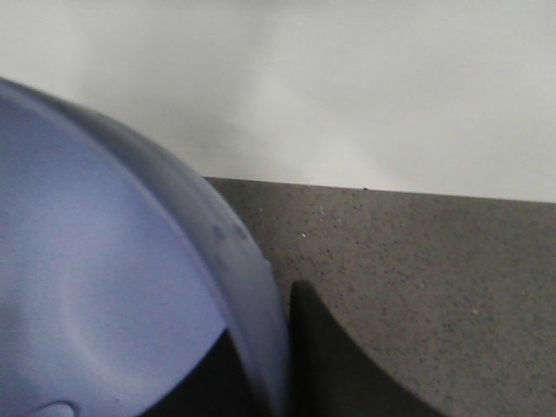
Input: The spot at (90, 243) is how far from the camera? Report lengths in centimetres.
Output: 16.4 centimetres
Input: Tell me which of the spot at (218, 150) and the spot at (492, 393) is more distant from the lens.
Output: the spot at (218, 150)
Input: Please tell me the depth of the spot at (539, 208) as seen from the camera. Report lengths in centimetres.
Output: 44.3 centimetres
Input: What depth would a depth sensor at the camera report for the spot at (485, 338)? Report lengths in centimetres.
Output: 38.5 centimetres
